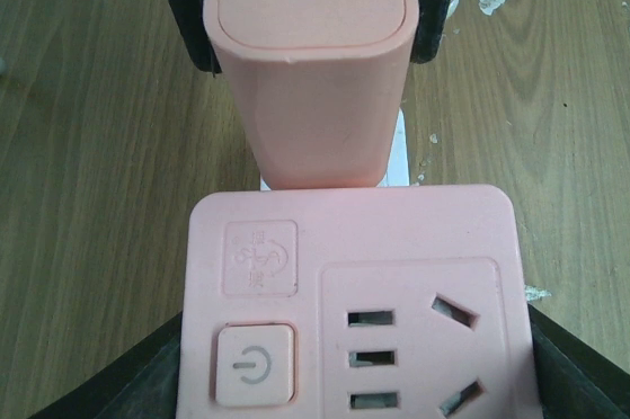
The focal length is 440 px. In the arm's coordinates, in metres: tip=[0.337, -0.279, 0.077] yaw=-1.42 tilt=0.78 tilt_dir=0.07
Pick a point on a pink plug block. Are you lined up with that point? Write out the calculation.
Pink plug block: at (352, 313)
Spot straight below the gripper: (362, 333)
Gap right in the picture ≈ -0.004 m
Gap up in the picture ≈ 0.004 m
Picture right, in the arm's axes = (cos(yaw), sin(yaw)) = (cos(-1.42), sin(-1.42)) = (0.150, -0.989)
Picture up, in the arm's axes = (-sin(yaw), cos(yaw)) = (0.989, 0.150)
Move = gap right * picture right + gap up * picture up = -0.004 * (0.150, -0.989) + 0.004 * (0.989, 0.150) = (0.003, 0.005) m
Target = tip + move = (0.337, -0.279) + (0.003, 0.005) = (0.340, -0.274) m
Distance to move = sqrt(0.003^2 + 0.005^2) = 0.006 m
Lined up (within 0.02 m)? 0.006 < 0.02, so yes
